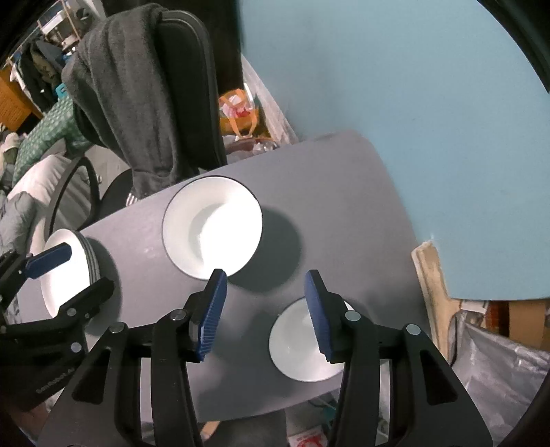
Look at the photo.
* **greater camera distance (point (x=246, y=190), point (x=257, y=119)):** Point (x=257, y=119)
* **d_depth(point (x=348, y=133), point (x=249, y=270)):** 1.9 inches
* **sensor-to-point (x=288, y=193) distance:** 11.7 inches
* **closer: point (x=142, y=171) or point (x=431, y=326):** Point (x=431, y=326)
